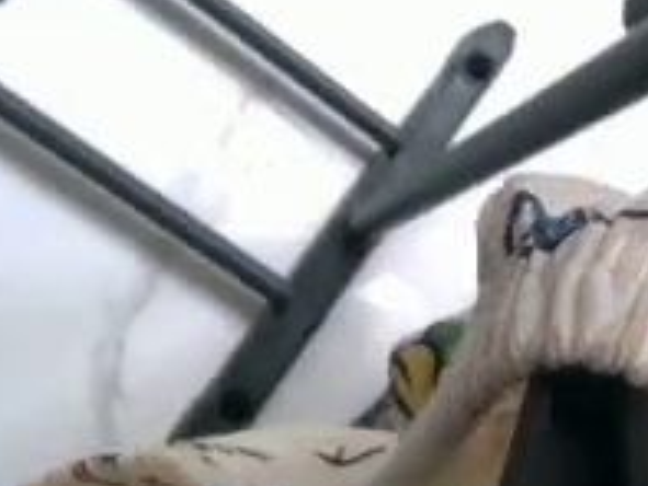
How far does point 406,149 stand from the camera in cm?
79.9

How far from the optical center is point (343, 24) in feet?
2.73

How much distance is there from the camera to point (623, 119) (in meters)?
0.88

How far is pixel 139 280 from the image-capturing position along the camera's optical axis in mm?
777

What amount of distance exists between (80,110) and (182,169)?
0.08 metres

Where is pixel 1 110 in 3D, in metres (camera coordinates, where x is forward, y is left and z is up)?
(0.760, 0.205, 0.087)

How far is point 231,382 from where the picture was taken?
73.8 centimetres

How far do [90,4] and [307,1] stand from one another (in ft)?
0.50

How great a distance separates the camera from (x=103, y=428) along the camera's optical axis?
2.493 ft

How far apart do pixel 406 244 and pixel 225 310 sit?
0.15 m

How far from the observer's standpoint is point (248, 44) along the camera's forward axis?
2.609ft

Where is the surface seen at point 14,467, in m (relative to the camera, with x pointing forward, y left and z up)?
(0.746, 0.197, -0.148)

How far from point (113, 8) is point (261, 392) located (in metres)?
0.29

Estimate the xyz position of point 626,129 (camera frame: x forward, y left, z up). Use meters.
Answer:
(0.888, -0.259, 0.098)

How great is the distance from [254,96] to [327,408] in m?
0.23

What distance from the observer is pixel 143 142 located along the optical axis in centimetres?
78.9

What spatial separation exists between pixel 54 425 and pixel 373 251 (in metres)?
0.24

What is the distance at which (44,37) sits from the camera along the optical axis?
2.570 ft
